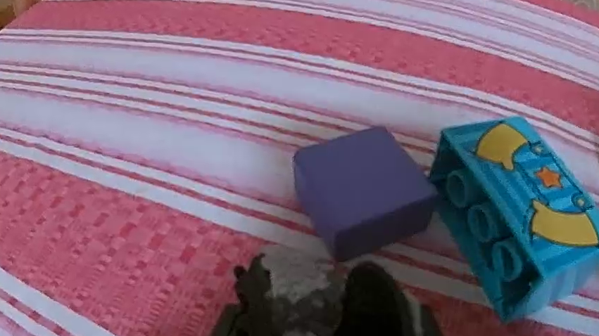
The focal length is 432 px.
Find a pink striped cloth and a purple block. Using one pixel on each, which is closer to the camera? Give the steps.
Pink striped cloth: pixel (58, 165), depth ≈ 17.1 cm
Purple block: pixel (364, 200), depth ≈ 13.7 cm
Compare the depths: 13.7 < 17.1
Closer: purple block
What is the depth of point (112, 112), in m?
0.194
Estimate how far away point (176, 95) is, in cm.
20.2
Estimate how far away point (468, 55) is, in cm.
23.6
